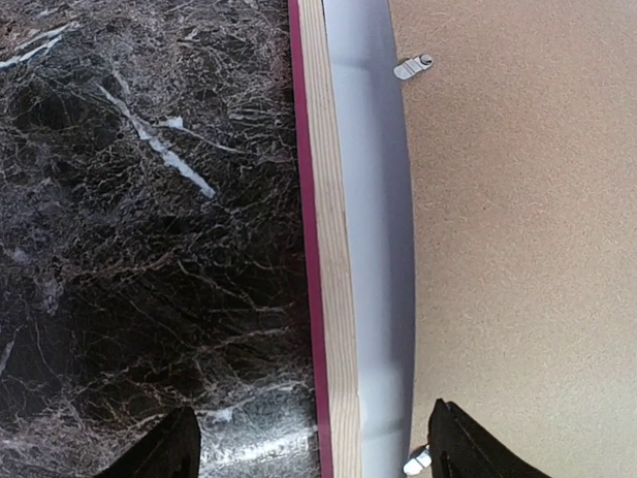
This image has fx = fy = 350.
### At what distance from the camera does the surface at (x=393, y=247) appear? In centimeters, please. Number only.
17.8

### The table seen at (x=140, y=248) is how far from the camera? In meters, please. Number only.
0.143

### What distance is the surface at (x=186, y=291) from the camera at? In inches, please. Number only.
5.8

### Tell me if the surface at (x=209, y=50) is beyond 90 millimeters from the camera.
yes

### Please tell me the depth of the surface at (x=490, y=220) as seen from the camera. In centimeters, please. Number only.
15.1

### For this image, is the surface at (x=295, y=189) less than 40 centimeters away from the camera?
yes

